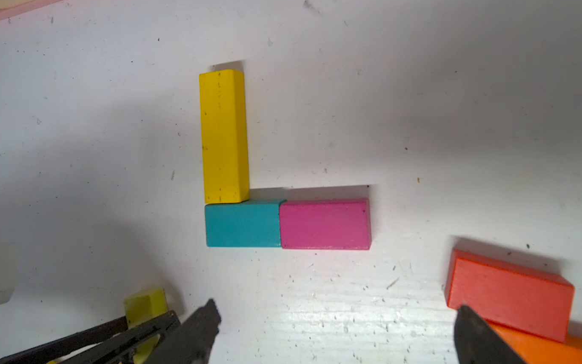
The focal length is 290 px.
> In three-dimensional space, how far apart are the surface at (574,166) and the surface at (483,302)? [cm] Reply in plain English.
My estimate is 8.9 centimetres.
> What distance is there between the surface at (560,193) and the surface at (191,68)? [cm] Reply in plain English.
26.8 centimetres
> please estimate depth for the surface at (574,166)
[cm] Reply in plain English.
Roughly 14.4 centimetres.
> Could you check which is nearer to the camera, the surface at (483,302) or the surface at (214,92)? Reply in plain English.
The surface at (483,302) is closer to the camera.
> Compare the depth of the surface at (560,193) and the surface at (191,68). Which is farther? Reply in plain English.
The surface at (191,68) sits farther back.
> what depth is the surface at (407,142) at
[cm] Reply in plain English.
About 17.8 centimetres from the camera.
